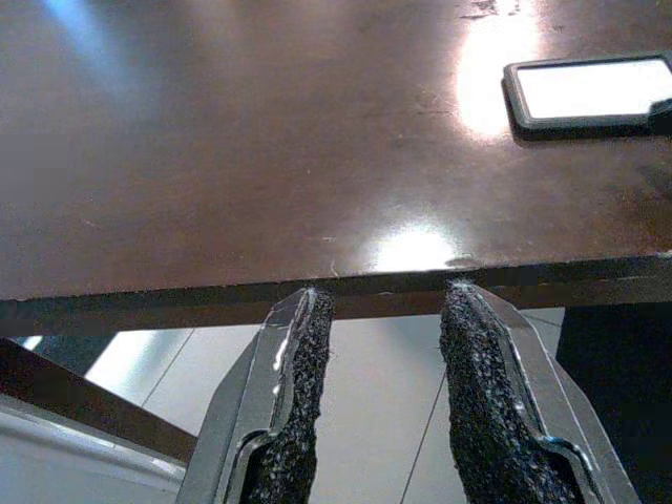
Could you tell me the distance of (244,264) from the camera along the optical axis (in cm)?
18.3

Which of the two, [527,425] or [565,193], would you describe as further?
[565,193]

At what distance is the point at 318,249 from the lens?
0.600 feet

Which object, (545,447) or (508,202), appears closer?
(545,447)

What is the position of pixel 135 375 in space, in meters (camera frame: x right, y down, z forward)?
(-0.479, 0.289, 1.004)

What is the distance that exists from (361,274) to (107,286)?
112mm

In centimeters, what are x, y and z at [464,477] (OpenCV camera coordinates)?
(2.6, 4.5, 8.6)

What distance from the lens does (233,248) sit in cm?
18.9

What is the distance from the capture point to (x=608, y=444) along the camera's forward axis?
6.3 cm

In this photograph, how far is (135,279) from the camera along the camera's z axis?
0.187m

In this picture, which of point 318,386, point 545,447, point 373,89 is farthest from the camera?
point 373,89

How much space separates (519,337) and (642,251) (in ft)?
0.375

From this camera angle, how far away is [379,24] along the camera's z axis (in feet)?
0.947

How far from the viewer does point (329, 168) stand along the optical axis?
210 mm

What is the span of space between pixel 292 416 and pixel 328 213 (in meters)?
0.130

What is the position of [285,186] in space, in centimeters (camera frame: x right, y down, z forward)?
(-2.6, -3.2, 20.6)

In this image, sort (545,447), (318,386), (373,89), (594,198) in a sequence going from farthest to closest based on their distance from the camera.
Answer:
(373,89) > (594,198) > (318,386) > (545,447)

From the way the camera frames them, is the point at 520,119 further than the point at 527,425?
Yes

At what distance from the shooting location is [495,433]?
70mm

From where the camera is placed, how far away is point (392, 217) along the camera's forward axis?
189mm

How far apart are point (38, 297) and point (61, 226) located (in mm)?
43
